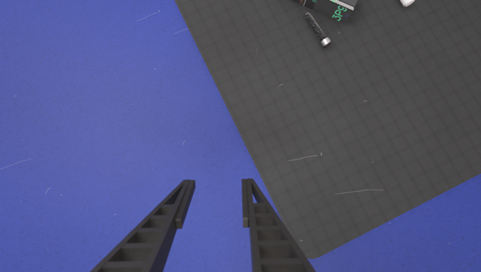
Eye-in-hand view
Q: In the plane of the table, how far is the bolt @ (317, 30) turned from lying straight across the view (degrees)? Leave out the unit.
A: 61
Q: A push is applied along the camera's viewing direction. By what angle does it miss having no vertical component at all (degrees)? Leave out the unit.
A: 82
